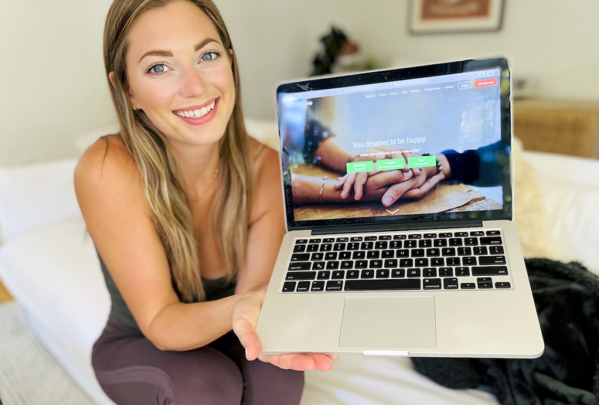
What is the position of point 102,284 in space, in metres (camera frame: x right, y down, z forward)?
(-0.58, 0.24, 1.37)

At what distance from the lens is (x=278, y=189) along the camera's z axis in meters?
0.93

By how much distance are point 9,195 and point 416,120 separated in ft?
4.43

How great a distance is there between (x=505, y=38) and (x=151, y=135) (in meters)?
2.51

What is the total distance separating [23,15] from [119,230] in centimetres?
133

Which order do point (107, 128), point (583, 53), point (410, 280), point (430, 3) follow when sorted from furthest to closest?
point (430, 3) > point (583, 53) > point (107, 128) > point (410, 280)

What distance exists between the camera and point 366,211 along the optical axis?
80 centimetres

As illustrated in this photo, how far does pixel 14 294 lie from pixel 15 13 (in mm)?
999

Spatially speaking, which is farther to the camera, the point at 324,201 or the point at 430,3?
the point at 430,3

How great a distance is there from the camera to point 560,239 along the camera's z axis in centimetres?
114

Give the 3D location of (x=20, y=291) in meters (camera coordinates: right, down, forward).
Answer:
(-0.92, 0.29, 1.52)

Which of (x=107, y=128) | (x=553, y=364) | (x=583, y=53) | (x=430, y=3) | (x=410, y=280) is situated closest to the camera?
(x=410, y=280)

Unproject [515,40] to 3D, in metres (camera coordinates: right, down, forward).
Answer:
(1.24, -0.93, 2.67)

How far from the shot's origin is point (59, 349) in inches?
58.1

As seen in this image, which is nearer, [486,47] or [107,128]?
[107,128]

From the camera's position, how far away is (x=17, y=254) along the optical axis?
4.93ft

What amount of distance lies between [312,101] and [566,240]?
769 millimetres

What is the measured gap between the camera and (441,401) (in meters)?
0.86

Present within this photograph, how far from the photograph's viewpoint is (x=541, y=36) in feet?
8.41

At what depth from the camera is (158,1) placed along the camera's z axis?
2.39 ft

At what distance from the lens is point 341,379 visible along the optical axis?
3.13 feet

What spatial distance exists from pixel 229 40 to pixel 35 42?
4.23 feet

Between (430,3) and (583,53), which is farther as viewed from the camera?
(430,3)
